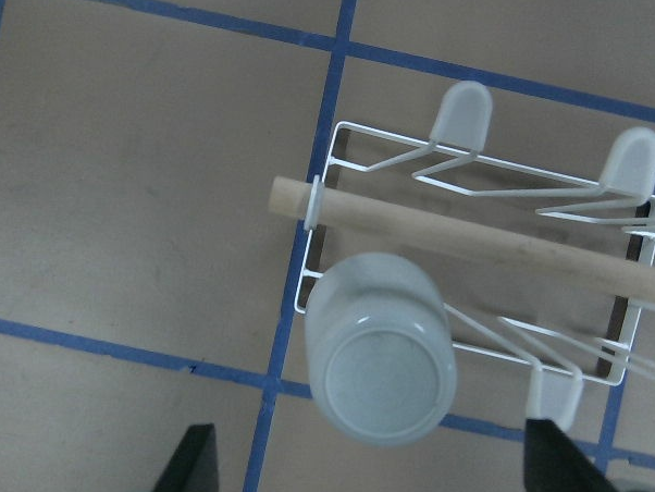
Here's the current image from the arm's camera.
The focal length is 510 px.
Input: Estimate, in the real 3D scene, the distance from point (323, 53) to point (81, 94).
[A] 26.2cm [B] 6.8cm [C] 16.8cm [D] 10.7cm
Output: C
Input: Where along the depth axis is point (81, 94), counting from the camera?
[A] 15.7cm [B] 3.2cm [C] 7.1cm [D] 34.6cm
Output: D
Input: How much farther away does point (82, 81) sit than point (402, 434)?
[A] 7.6cm [B] 15.6cm
Output: B
